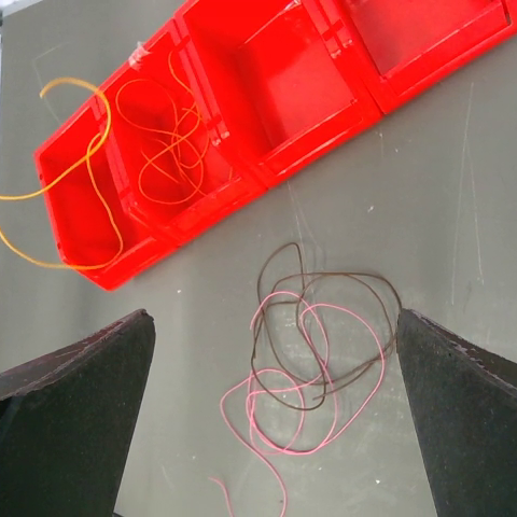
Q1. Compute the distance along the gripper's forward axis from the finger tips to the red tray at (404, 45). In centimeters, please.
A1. 29.7

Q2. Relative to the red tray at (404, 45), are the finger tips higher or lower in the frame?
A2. lower

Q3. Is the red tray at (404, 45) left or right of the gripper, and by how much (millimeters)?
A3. 108 right

